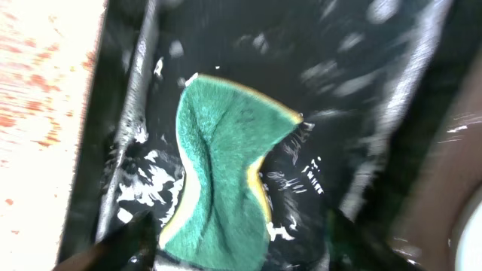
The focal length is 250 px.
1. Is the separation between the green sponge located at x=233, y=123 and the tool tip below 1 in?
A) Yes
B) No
B
